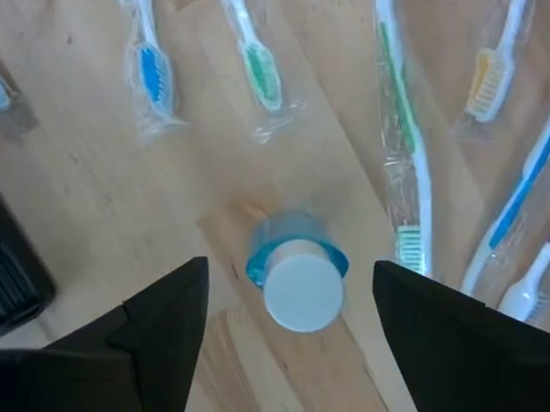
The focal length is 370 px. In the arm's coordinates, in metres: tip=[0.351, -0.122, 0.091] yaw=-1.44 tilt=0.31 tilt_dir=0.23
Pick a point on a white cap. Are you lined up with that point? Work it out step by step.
White cap: pixel (303, 286)
Spot straight below the gripper: (292, 269)
Error right in the picture ~ 0.003 m
Error up in the picture ~ -0.005 m
Picture right, in the arm's axes = (cos(yaw), sin(yaw)) = (cos(-1.44), sin(-1.44)) = (0.130, -0.991)
Picture up, in the arm's axes = (-sin(yaw), cos(yaw)) = (0.991, 0.130)
Move = error right * picture right + error up * picture up = 0.003 * (0.130, -0.991) + (-0.005) * (0.991, 0.130) = (-0.005, -0.004) m
New position = tip + move = (0.351, -0.122) + (-0.005, -0.004) = (0.346, -0.126) m
Distance to move = sqrt((-0.005)**2 + (-0.004)**2) = 0.006 m
Lined up (within 0.02 m)? 0.006 < 0.02, so yes
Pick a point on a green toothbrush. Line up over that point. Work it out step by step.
Green toothbrush: pixel (261, 69)
Spot straight below the gripper: (292, 269)
Error right in the picture ~ -0.012 m
Error up in the picture ~ 0.087 m
Picture right, in the arm's axes = (cos(yaw), sin(yaw)) = (cos(-1.44), sin(-1.44)) = (0.130, -0.991)
Picture up, in the arm's axes = (-sin(yaw), cos(yaw)) = (0.991, 0.130)
Move = error right * picture right + error up * picture up = -0.012 * (0.130, -0.991) + 0.087 * (0.991, 0.130) = (0.085, 0.023) m
New position = tip + move = (0.351, -0.122) + (0.085, 0.023) = (0.436, -0.099) m
Distance to move = sqrt(0.085**2 + 0.023**2) = 0.088 m
Lined up before moving (within 0.02 m)? 0.088 >= 0.02, so no
